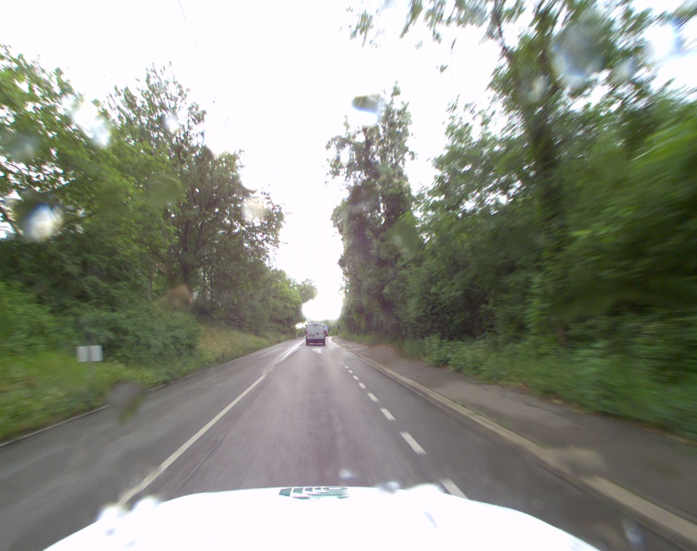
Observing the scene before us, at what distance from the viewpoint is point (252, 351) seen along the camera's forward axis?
33.6 m

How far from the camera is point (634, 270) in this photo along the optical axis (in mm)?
7124

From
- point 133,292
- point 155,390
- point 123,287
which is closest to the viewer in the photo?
point 155,390

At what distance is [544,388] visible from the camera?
8101 millimetres

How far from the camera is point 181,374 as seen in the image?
1484 cm

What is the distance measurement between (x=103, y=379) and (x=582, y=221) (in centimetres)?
1151

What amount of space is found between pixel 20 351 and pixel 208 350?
1140 cm

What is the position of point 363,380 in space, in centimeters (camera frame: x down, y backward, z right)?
(319, -1265, 42)

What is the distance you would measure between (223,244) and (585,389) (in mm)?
30756

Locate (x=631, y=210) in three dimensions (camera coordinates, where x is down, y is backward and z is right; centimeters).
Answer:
(-93, -708, 427)

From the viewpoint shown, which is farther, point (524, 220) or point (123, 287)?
point (123, 287)

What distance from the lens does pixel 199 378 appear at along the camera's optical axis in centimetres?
1522

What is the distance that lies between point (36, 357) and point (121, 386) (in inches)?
99.3

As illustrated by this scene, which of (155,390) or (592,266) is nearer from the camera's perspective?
(592,266)

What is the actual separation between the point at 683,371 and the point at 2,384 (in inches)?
502

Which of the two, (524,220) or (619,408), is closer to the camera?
(619,408)

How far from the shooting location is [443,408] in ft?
26.3

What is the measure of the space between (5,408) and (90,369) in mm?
4638

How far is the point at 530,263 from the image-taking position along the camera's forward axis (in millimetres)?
11515

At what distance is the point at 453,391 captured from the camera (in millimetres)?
9339

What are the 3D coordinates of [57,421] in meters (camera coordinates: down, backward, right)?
(2.82, -7.46, -5.75)

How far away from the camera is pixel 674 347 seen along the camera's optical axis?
21.3ft

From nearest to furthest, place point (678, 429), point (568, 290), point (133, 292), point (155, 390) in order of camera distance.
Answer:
point (678, 429) → point (568, 290) → point (155, 390) → point (133, 292)
